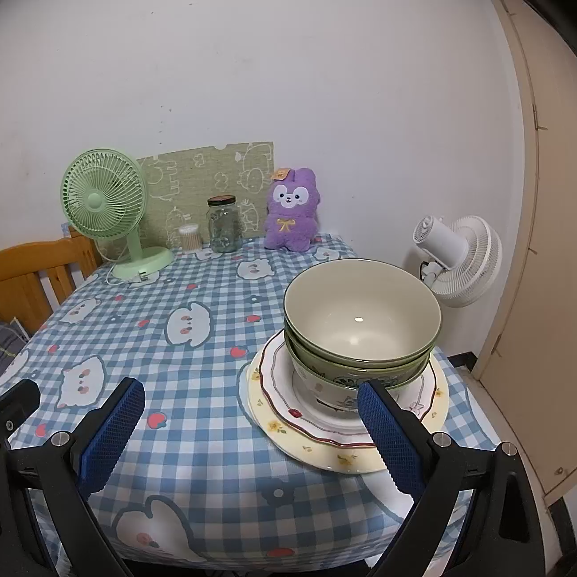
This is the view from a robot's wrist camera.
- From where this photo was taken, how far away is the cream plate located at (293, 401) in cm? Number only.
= 22.7
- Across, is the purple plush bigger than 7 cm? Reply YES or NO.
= YES.
